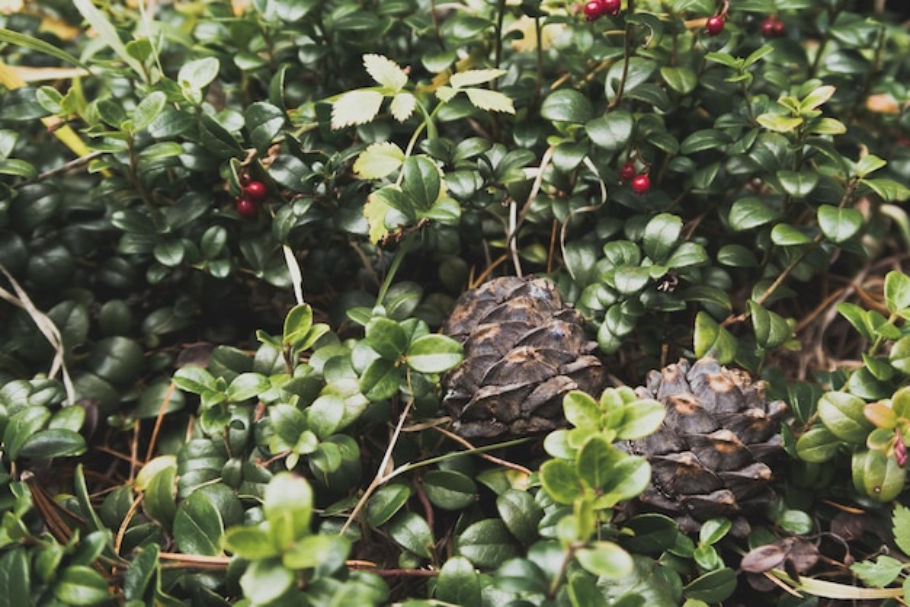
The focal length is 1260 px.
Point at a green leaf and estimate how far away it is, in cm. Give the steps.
Position in the image: (288, 508)
Endpoints: (285, 549), (288, 472)
Size in the image = √((288 - 285)² + (549 - 472)²) = 77 px
Physical size ≈ 2.3 cm
Depth = focal length · physical size / size in the image = 1260 · 2.3 / 77 = 37.6 cm
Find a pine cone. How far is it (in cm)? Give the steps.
Position in the image: (710, 444)
Endpoints: (707, 358), (713, 516)
Size in the image = √((713 - 707)² + (516 - 358)²) = 158 px
Physical size ≈ 5.7 cm
Depth = focal length · physical size / size in the image = 1260 · 5.7 / 158 = 45.5 cm
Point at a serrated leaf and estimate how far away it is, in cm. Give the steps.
Position in the image: (474, 77)
Endpoints: (449, 82), (505, 72)
Size in the image = √((505 - 449)² + (82 - 72)²) = 57 px
Physical size ≈ 2.2 cm
Depth = focal length · physical size / size in the image = 1260 · 2.2 / 57 = 48.6 cm
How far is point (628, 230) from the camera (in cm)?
51.6
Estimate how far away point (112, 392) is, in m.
0.51
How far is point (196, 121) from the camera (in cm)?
50.7
